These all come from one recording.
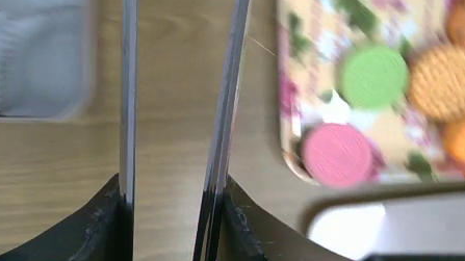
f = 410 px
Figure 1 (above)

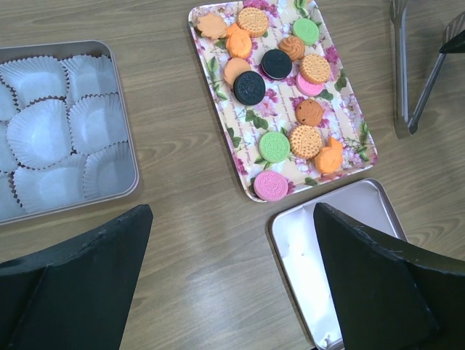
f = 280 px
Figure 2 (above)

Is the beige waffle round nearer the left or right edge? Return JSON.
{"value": "right"}
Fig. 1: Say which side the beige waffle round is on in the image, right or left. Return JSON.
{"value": "right"}
